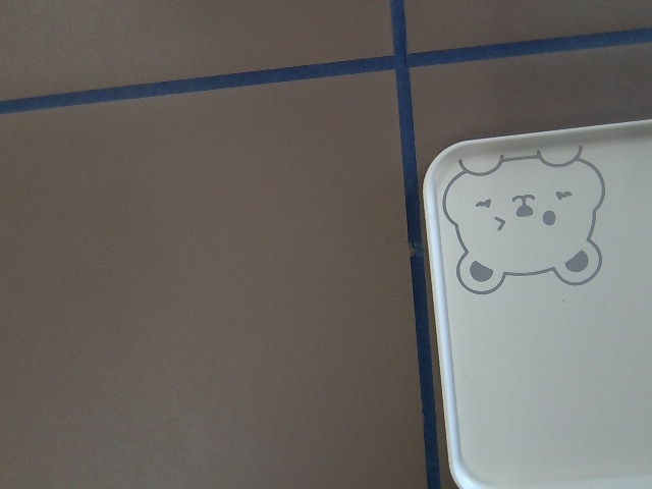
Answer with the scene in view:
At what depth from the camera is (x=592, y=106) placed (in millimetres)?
334

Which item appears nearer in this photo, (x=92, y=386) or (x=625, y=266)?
(x=625, y=266)

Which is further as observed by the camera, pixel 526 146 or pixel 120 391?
pixel 120 391

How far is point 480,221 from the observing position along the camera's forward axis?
13.51 inches

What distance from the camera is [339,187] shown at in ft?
1.151

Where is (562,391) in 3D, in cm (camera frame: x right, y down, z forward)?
(17.4, 10.6, 34.7)

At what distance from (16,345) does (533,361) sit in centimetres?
40.1

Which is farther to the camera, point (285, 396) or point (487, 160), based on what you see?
point (285, 396)

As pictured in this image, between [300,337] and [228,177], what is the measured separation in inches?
5.22

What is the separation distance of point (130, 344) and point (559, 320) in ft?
1.066

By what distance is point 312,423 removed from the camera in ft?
1.197

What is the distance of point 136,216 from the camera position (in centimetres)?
36.4

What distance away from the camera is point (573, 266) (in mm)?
341

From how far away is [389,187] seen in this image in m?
0.348

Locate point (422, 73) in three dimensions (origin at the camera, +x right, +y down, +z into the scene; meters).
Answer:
(0.069, -0.125, 0.341)

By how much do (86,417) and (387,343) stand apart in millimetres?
248

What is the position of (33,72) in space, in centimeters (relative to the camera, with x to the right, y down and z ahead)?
(-22.5, -13.4, 36.2)

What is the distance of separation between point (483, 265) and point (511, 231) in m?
0.031

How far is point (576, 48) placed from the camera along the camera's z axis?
0.332m

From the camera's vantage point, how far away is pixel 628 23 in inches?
12.93

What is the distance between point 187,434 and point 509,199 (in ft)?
0.997
